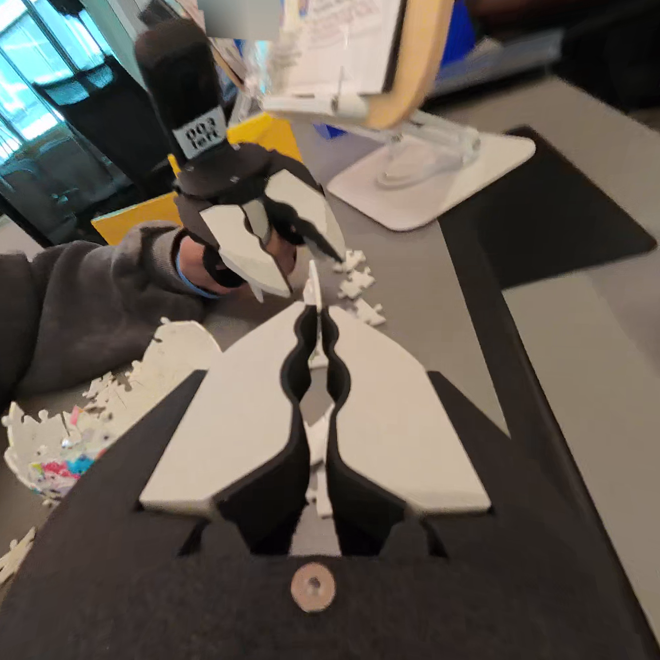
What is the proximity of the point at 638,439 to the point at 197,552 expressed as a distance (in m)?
0.198

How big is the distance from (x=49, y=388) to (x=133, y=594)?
50.6 centimetres

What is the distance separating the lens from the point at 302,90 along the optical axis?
1.162ft

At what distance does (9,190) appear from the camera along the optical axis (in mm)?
3212

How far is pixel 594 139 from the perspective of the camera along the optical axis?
13.58 inches

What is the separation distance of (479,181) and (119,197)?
14.751 feet

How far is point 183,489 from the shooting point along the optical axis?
6.3 cm

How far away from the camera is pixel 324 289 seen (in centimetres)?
35.2

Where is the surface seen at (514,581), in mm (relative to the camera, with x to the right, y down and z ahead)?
(27, 38, 54)

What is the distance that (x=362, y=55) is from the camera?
264 millimetres

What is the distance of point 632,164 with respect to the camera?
30.0cm

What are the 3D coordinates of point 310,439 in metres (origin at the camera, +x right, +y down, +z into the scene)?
(-0.014, 0.073, 0.234)

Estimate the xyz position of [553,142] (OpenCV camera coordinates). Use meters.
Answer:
(0.220, -0.185, 0.369)

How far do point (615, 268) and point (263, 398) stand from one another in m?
0.257

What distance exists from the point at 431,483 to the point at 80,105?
1516 millimetres

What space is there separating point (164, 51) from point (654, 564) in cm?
33.7

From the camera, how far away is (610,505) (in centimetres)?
15.6

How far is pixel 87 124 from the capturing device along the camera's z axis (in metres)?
1.108
